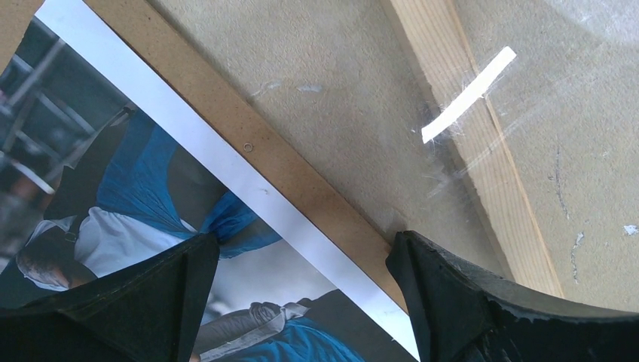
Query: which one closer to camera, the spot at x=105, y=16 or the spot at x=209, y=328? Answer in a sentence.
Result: The spot at x=105, y=16 is nearer.
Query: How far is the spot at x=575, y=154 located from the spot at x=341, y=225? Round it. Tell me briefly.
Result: Approximately 0.10 m.
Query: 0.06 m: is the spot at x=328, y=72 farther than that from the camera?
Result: yes
